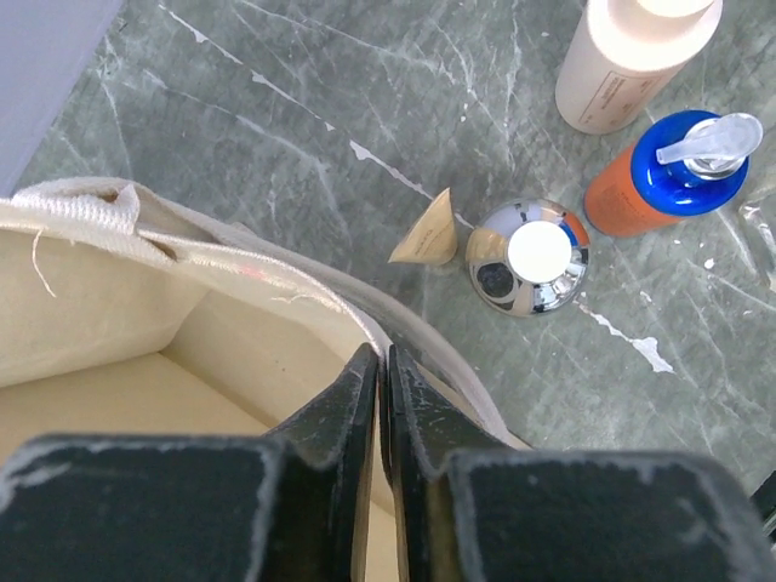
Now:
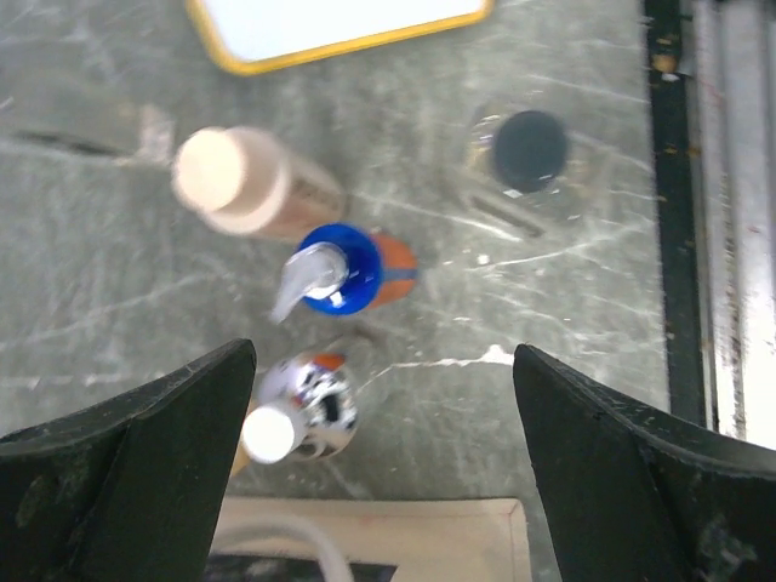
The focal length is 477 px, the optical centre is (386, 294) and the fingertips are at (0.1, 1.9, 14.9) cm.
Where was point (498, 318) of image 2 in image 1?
[678, 321]
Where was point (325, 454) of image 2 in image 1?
[504, 305]
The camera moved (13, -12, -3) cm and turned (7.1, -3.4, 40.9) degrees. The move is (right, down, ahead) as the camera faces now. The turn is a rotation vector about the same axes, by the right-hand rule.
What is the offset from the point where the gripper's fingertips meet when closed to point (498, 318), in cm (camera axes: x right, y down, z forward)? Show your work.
Same point in image 1: (678, 321)
Lens distortion: small
With the camera's turn undone = (678, 321) rotated by (-7.1, 3.4, -40.9) degrees = (677, 164)
Disparity in x = 677 - 498 = 179 px
Pixels from centre = 677 - 386 = 291 px
Depth = (focal length × move right - pixels from centre × move ahead) / disparity = (477 × 13 - 291 × (-3)) / 179 = (6201 - (-873)) / 179 = 7074 / 179 = 39.5 cm
Right of the camera = (x - centre x) × depth / focal length = (498 - 386) × 39.5 / 477 = 9.3 cm
Down from the camera = (y - centre y) × depth / focal length = (318 - 294) × 39.5 / 477 = 2.0 cm
From the fingertips = (right, down, depth) - fingertips = (9.3, 2.0, 39.5) - (0.1, 1.9, 14.9) = (9.2, 0.1, 24.6) cm
Between the fingers? no
